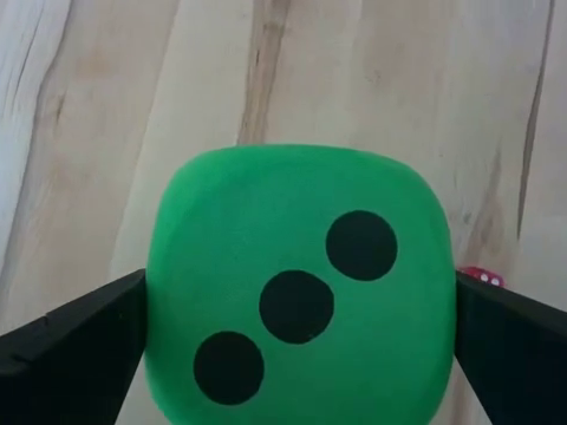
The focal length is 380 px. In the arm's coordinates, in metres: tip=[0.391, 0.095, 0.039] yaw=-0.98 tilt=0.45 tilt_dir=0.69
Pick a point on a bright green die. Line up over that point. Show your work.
Bright green die: pixel (297, 283)
Going straight down, the gripper lands at: (297, 282)
Gap right in the picture ≈ -0.002 m
Gap up in the picture ≈ 0.001 m
Picture right, in the arm's axes = (cos(yaw), sin(yaw)) = (cos(-0.98), sin(-0.98)) = (0.557, -0.830)
Picture up, in the arm's axes = (-sin(yaw), cos(yaw)) = (0.830, 0.557)
Move = gap right × picture right + gap up × picture up = -0.002 × (0.557, -0.830) + 0.001 × (0.830, 0.557) = (0.000, 0.002) m
New position = tip + move = (0.391, 0.095) + (0.000, 0.002) = (0.391, 0.097) m
Length of the move = √(0.000² + 0.002²) = 0.002 m
Lined up before the move (within 0.02 m)? 0.002 < 0.02, so yes
